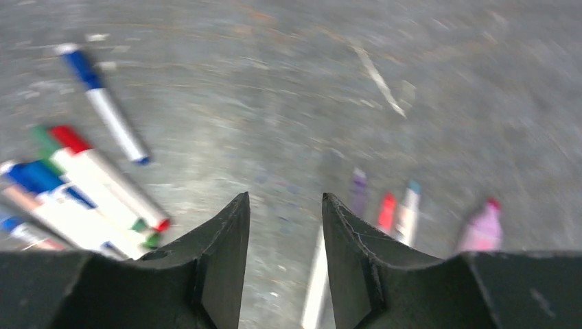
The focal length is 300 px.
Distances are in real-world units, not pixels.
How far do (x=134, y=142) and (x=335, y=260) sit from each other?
8.37 inches

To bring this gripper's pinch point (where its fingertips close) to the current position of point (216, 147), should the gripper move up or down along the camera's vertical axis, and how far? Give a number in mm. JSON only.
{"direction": "up", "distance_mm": 32}

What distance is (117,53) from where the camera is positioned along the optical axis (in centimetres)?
24.2

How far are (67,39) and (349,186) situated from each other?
0.262 meters

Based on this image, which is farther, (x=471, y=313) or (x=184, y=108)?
(x=184, y=108)

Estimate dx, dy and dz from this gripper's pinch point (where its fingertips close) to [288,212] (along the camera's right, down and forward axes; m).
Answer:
(0.001, 0.022, 0.093)

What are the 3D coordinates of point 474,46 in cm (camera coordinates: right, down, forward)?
(14.2, -9.1, 22.5)

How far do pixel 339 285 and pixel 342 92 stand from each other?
0.172 metres

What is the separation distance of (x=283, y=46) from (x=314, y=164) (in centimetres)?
9.6

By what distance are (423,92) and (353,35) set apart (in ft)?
0.230

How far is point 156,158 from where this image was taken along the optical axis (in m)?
0.246

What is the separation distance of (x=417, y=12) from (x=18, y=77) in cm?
33.1

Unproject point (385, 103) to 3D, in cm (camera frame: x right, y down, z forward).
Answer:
(7.5, -4.8, 23.2)

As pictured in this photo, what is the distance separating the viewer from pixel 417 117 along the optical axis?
9.11 inches

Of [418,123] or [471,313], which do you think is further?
[418,123]

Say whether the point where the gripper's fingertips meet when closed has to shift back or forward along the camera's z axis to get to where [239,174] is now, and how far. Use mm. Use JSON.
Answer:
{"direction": "forward", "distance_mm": 94}

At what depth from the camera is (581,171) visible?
0.227 meters

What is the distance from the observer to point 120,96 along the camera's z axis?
0.244 meters

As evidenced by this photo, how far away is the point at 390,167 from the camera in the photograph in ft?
0.772

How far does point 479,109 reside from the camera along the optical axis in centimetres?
22.8

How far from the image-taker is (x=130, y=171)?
0.249 m

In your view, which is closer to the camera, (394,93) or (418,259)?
(418,259)

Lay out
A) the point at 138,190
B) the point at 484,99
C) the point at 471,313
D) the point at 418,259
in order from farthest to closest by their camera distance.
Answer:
the point at 138,190, the point at 484,99, the point at 418,259, the point at 471,313

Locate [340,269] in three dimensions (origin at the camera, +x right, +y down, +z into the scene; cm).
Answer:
(1.6, 3.2, 9.1)

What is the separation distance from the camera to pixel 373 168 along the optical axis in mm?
236

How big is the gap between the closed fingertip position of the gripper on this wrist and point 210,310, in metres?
0.084

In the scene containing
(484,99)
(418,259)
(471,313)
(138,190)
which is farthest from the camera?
(138,190)
